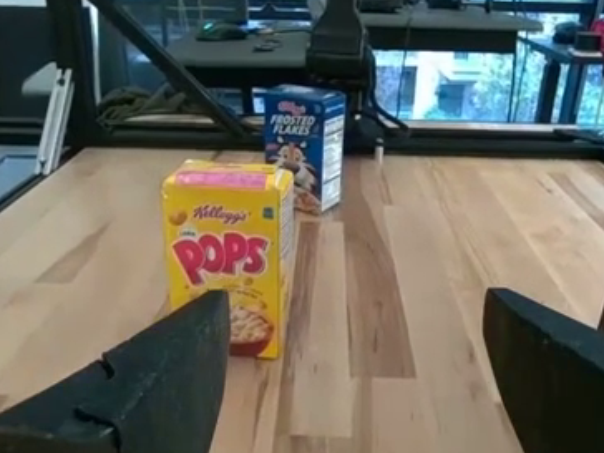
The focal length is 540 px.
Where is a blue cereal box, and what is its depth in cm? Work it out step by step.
Location: (304, 110)
Endpoints: (304, 87), (304, 209)
Span in pixels = 209 − 87 = 122 px
True span ≈ 12.8 cm
Distance = focal length × true span ÷ span in pixels = 540 × 12.8 ÷ 122 = 56.7 cm
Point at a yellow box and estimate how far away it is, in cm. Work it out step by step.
Location: (226, 199)
Endpoints: (166, 259), (289, 259)
Span in pixels = 289 − 166 = 123 px
True span ≈ 7.8 cm
Distance = focal length × true span ÷ span in pixels = 540 × 7.8 ÷ 123 = 34.2 cm
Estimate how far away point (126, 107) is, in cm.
94.8
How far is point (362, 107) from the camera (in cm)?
76.3
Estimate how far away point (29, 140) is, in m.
0.775
